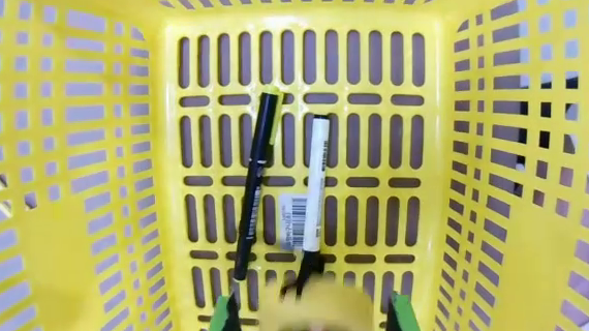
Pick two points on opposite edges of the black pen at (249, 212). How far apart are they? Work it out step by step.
True span ≈ 12.6 cm
Edges: (238, 280), (271, 94)
Span in pixels = sqrt((271 - 238)^2 + (280 - 94)^2) = 189 px
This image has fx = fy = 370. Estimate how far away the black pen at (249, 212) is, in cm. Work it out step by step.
Distance = focal length * true span / span in pixels = 370 * 12.6 / 189 = 24.7 cm
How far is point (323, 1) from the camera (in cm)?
20.3
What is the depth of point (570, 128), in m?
0.114
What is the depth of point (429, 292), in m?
0.252
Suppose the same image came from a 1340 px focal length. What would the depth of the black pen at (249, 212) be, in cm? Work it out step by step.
Distance = focal length * true span / span in pixels = 1340 * 12.6 / 189 = 89.3 cm
